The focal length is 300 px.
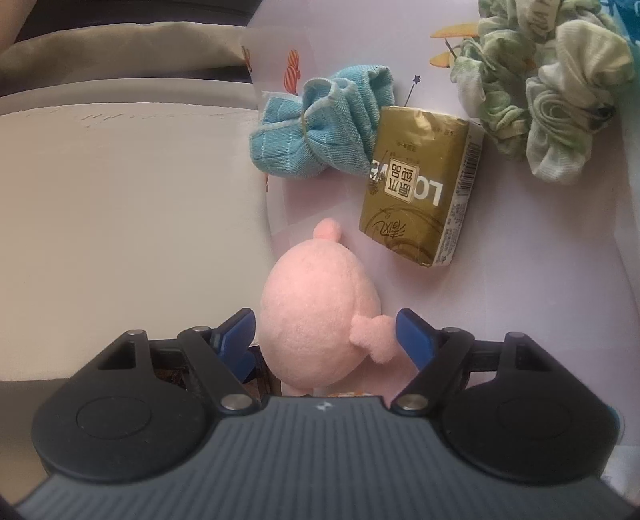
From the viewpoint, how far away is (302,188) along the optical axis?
0.278m

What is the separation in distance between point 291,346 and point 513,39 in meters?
0.185

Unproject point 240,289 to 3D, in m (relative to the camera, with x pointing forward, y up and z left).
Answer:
(0.326, -0.048, 0.094)

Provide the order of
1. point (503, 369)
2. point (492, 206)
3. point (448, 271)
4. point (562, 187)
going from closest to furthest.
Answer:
point (503, 369)
point (562, 187)
point (492, 206)
point (448, 271)

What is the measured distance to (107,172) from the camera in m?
0.246

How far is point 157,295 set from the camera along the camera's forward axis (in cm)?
27.1

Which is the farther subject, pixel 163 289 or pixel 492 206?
pixel 163 289

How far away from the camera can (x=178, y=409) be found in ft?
0.164

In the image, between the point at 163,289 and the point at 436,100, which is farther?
the point at 163,289

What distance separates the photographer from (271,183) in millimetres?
329

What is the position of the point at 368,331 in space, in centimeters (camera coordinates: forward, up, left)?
(15.9, -4.6, -2.4)

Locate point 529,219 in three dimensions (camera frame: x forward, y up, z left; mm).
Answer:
(117, 13, -96)

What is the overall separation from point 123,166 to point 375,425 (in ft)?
1.070

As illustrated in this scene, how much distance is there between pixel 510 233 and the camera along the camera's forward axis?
4.96 inches

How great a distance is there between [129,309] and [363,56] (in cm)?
31.1

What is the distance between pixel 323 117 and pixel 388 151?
60 millimetres

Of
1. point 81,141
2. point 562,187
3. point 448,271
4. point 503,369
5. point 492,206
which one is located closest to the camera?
point 503,369

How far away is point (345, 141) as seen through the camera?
175mm

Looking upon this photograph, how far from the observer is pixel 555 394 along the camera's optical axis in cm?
4.9

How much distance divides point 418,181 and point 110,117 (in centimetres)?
32.3

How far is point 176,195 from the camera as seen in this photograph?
292 mm

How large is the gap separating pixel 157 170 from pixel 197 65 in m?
0.163
